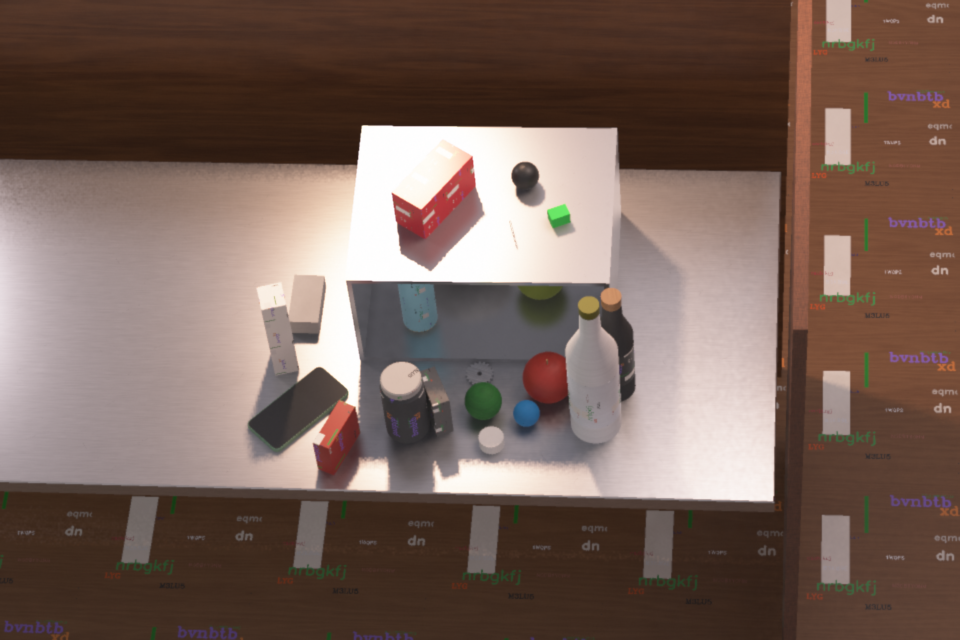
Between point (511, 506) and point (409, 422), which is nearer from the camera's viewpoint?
point (409, 422)

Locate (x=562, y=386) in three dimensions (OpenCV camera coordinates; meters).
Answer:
(0.123, 0.099, 4.453)

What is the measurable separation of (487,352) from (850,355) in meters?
1.137

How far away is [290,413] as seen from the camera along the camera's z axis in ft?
14.801

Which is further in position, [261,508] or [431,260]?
[261,508]

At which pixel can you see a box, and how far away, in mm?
(336, 437), 4404 mm

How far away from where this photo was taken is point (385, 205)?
447.8 centimetres

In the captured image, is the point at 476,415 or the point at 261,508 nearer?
the point at 476,415

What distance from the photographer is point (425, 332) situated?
4.582m

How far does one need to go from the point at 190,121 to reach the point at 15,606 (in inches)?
37.60

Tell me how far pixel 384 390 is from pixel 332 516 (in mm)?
1006

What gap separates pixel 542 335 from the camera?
4564 millimetres

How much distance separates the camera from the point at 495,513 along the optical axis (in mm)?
5327

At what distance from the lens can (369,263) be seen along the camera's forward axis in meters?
4.417

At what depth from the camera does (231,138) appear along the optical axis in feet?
16.409

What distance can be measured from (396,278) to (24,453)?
0.634 meters

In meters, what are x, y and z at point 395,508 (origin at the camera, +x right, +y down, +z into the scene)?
(-0.151, 0.338, 5.347)

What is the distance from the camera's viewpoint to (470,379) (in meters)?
4.527
